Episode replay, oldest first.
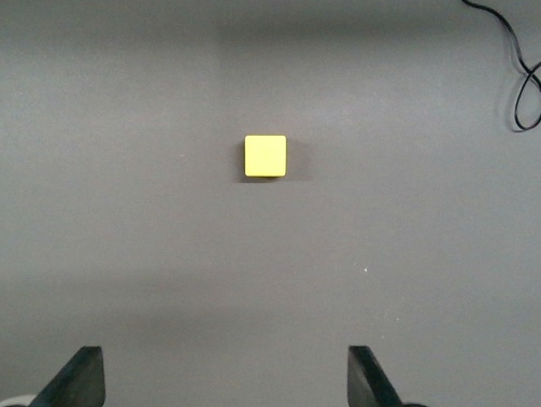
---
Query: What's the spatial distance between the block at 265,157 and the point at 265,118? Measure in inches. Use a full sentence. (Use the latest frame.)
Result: A string stretched from the block at 265,157 to the point at 265,118 would measure 2.8 inches.
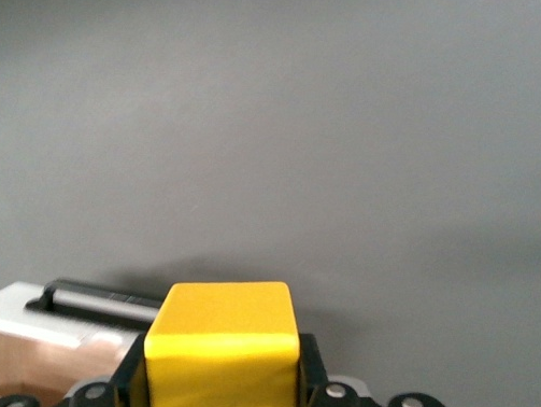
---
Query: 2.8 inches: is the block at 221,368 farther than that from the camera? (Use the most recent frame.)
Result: yes
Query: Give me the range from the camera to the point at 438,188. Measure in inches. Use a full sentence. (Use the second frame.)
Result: The distance between the lens and the point at 438,188 is 18.5 inches.
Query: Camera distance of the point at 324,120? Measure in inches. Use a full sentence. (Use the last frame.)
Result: Along the camera's viewing axis, the point at 324,120 is 18.5 inches out.
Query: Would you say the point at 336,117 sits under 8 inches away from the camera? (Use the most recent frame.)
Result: no
